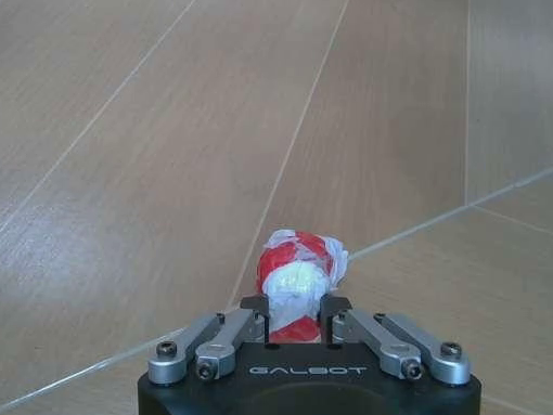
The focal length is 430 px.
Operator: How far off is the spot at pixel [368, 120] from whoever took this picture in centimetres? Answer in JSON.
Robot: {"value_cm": 36}
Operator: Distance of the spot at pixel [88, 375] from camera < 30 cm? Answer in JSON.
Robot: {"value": true}
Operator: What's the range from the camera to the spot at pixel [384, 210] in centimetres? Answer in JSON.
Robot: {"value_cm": 30}
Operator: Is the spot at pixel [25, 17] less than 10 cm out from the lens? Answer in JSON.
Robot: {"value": false}
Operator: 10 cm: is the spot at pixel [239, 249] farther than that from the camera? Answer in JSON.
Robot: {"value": true}
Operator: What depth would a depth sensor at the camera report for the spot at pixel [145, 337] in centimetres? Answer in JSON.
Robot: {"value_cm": 22}
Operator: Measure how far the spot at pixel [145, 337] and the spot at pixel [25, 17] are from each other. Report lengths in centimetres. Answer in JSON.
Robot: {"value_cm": 30}
